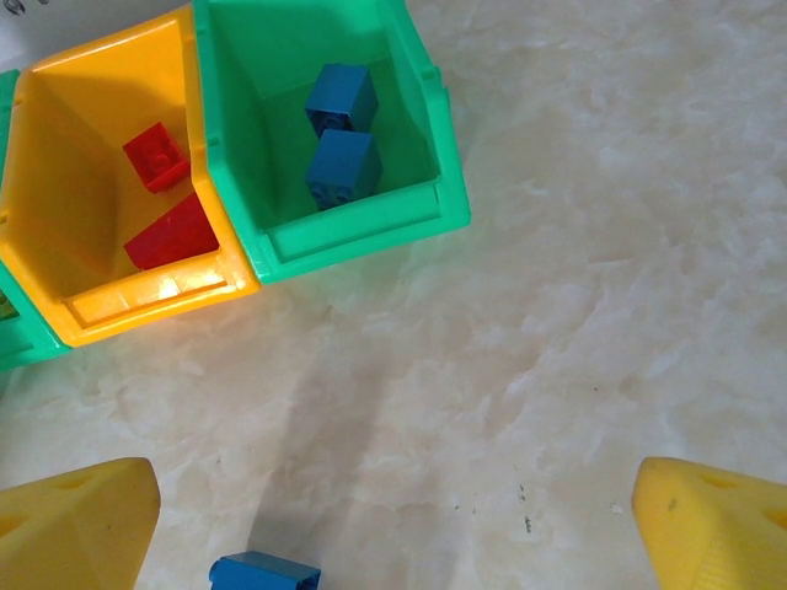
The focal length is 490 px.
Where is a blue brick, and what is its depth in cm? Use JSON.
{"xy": [264, 573], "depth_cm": 20.9}
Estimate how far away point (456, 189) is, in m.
0.25
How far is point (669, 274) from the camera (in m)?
0.26
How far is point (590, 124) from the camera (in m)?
0.30
